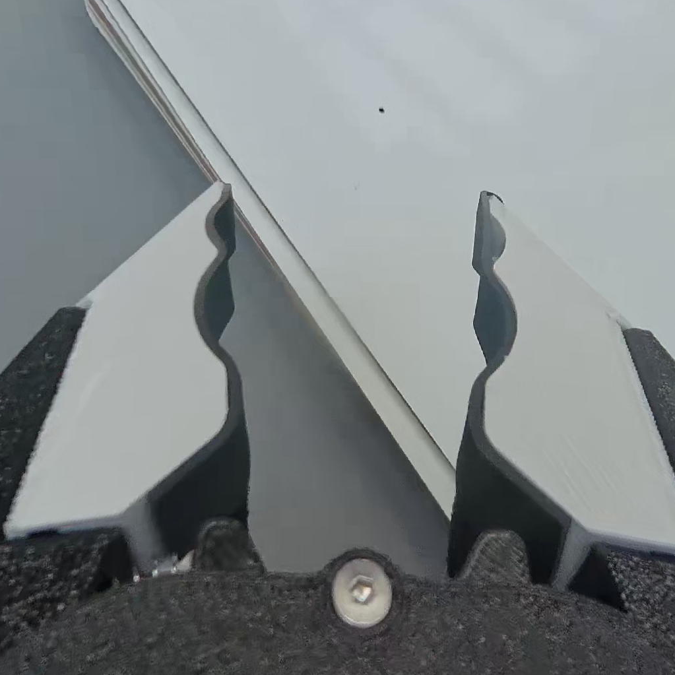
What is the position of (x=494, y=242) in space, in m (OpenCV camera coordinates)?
(0.034, -0.022, 0.114)

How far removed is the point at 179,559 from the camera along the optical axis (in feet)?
0.249

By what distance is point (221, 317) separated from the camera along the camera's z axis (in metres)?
0.111

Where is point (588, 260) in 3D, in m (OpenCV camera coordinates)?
(0.114, -0.037, 0.236)

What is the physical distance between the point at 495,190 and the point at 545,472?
0.578ft

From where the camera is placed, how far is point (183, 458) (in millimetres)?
72

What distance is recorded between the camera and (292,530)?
232mm

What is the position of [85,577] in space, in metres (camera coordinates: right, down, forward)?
(-0.027, 0.024, 0.062)

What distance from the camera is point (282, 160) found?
19.6 centimetres

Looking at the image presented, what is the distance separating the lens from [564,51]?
223mm

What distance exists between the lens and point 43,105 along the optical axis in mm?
190

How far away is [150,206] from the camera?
0.205 metres

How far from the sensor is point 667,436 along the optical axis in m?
0.074

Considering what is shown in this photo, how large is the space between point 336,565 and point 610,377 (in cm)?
4.9
